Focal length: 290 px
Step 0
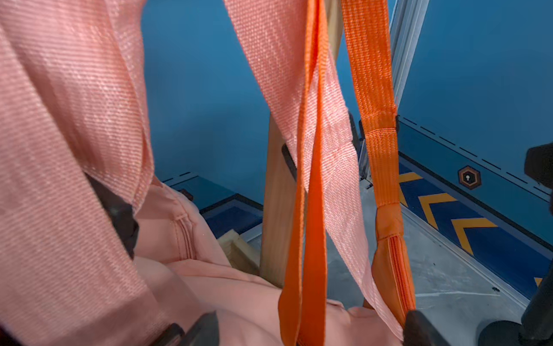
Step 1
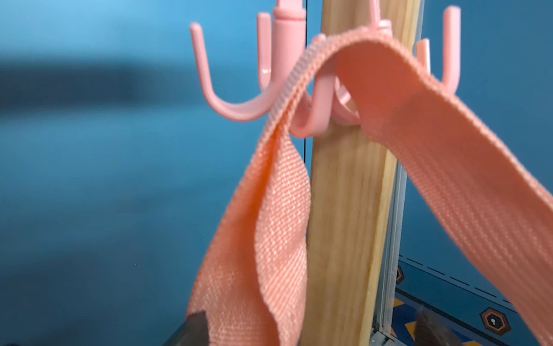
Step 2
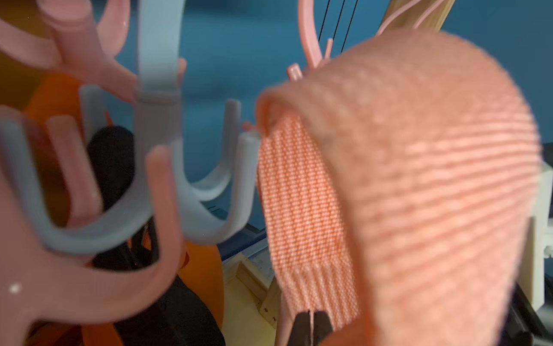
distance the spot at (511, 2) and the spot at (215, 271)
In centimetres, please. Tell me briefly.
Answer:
Roughly 68.4 cm.
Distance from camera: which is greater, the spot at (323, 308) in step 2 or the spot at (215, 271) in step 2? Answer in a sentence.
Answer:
The spot at (215, 271) in step 2 is more distant.
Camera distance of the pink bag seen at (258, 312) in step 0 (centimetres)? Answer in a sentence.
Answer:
Its depth is about 30.2 cm.
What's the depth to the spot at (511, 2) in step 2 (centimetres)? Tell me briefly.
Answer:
Depth: 46.1 cm.
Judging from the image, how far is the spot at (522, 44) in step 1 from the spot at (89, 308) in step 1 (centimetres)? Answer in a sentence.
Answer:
My estimate is 60.9 cm.
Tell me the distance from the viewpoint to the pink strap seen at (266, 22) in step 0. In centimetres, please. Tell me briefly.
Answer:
Close to 10.4 cm.
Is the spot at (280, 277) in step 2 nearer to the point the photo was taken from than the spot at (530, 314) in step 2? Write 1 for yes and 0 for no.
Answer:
1
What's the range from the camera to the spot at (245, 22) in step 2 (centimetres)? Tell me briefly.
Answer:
Around 36.5 cm.
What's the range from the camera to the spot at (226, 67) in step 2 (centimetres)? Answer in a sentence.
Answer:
I'd estimate 38.6 cm.
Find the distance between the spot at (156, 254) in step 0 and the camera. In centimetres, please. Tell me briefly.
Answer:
Roughly 32.0 cm.
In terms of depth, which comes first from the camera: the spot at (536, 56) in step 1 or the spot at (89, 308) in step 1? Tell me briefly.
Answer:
Closer: the spot at (89, 308) in step 1
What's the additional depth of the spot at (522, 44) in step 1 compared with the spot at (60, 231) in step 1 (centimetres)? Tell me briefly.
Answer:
Approximately 12.6 cm.
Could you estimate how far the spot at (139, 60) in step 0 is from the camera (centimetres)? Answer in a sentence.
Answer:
I'd say 10.8 cm.
